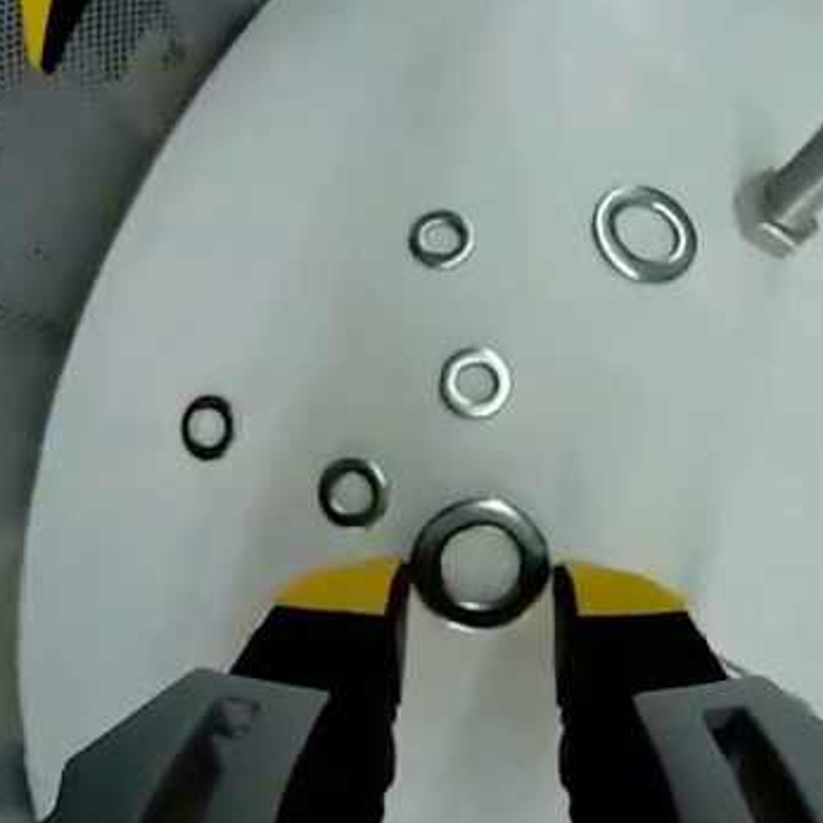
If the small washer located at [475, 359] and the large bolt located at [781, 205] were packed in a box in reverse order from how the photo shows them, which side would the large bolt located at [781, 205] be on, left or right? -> left
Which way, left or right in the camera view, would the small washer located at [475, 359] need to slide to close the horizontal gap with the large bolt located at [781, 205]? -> right
